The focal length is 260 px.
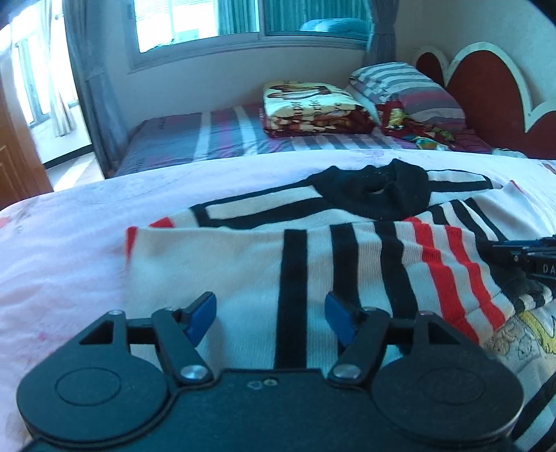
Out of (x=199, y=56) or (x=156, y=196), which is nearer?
(x=156, y=196)

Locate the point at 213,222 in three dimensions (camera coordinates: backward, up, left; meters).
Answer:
(-0.226, 0.013, 0.051)

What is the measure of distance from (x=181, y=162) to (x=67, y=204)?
2.347ft

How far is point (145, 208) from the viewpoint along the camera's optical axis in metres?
0.258

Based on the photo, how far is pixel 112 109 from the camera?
1242 millimetres

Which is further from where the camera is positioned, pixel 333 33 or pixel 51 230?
pixel 333 33

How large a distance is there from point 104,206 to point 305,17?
2114 mm

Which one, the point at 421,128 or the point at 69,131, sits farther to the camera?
the point at 69,131

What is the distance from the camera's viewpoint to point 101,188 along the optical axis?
303 mm

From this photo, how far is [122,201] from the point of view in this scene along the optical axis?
0.896ft

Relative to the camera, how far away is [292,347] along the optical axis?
0.456 ft

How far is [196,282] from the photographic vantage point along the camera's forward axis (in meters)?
0.178

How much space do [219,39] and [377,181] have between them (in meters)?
1.565

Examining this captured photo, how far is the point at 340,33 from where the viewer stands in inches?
55.32

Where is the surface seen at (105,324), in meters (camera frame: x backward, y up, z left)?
(-0.080, -0.034, 0.063)

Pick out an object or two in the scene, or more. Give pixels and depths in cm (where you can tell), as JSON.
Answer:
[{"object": "black collar", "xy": [375, 191], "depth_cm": 25.9}, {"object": "folded printed blanket", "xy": [312, 107], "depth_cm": 99.1}, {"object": "striped bed", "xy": [208, 136], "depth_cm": 112.5}, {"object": "small white knit sweater", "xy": [236, 271], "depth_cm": 18.4}, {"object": "pale pink sheet", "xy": [62, 243], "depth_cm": 22.0}, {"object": "red heart-shaped headboard", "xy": [487, 87]}]

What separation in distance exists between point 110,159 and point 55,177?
1771mm

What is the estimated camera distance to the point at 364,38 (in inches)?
53.36
